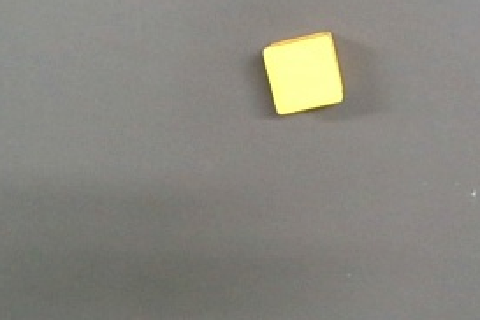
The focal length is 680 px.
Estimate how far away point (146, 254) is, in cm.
58.4
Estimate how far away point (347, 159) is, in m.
0.564
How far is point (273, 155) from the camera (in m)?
0.566
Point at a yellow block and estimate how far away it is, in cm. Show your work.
Location: (303, 65)
Endpoints: (296, 39), (311, 108)
Apparent size = sqrt((311 - 296)^2 + (108 - 39)^2) = 71 px
Real size: about 5.1 cm
Depth = focal length * real size / apparent size = 680 * 5.1 / 71 = 48.8 cm
